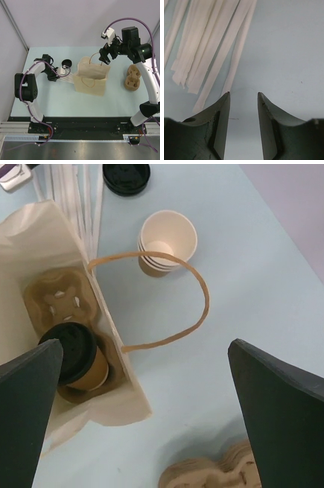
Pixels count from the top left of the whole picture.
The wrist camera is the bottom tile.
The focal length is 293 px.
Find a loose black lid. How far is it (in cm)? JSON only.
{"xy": [125, 172], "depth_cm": 56.1}
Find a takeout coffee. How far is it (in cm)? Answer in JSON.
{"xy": [78, 354], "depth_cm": 38.3}
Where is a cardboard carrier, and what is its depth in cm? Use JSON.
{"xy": [58, 303], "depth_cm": 50.7}
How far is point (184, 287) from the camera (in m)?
0.553
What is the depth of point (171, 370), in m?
0.525
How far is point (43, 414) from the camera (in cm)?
12.2
